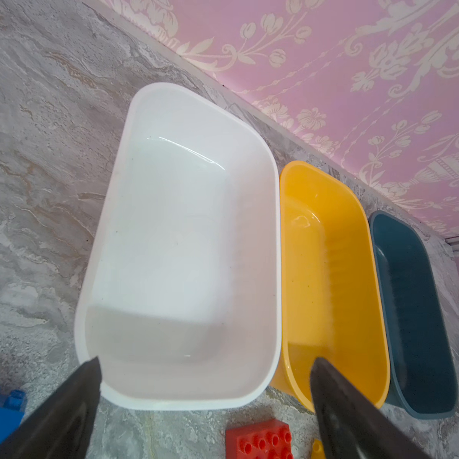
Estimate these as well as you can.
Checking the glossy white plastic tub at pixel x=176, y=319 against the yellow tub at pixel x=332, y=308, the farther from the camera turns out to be the yellow tub.
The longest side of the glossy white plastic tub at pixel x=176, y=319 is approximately 24.4 cm.
